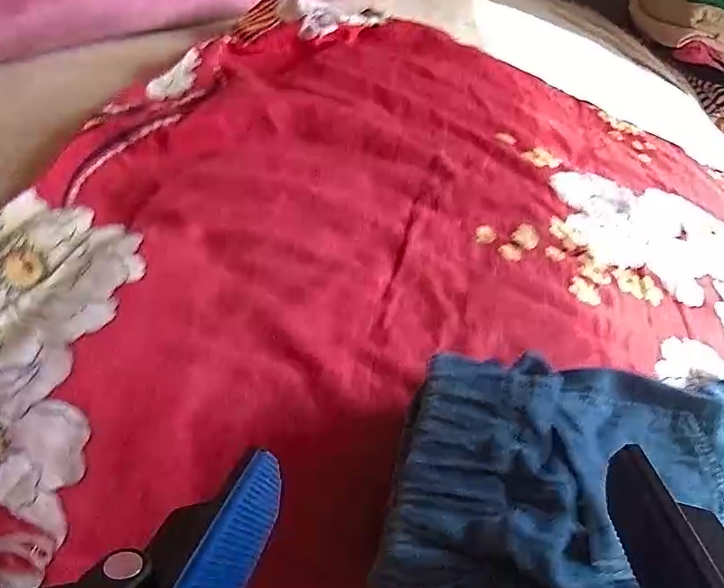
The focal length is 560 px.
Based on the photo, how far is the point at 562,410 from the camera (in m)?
0.205

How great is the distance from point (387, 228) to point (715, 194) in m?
0.524

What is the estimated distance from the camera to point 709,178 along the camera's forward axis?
0.663 m

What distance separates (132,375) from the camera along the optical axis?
8.30 inches

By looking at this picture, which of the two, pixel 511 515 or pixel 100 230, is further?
pixel 100 230

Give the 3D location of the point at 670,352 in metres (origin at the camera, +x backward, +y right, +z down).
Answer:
(-0.333, 0.207, 0.039)

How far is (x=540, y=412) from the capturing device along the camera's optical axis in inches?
7.80

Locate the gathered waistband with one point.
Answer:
(440,464)

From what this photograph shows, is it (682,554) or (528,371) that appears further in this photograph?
(528,371)

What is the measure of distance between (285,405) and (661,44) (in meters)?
1.889

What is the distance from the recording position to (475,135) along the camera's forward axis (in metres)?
0.459

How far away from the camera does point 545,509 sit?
0.559 feet

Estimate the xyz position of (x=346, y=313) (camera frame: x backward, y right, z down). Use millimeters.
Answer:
(-279, -8, 10)

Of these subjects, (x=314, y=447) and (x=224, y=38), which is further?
(x=224, y=38)

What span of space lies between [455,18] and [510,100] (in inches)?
15.57

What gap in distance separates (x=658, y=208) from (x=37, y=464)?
536mm

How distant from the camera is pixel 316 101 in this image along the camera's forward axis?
387 millimetres

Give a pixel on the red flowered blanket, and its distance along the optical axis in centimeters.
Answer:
[305, 211], 32.6 centimeters

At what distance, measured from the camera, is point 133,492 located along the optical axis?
0.178 m
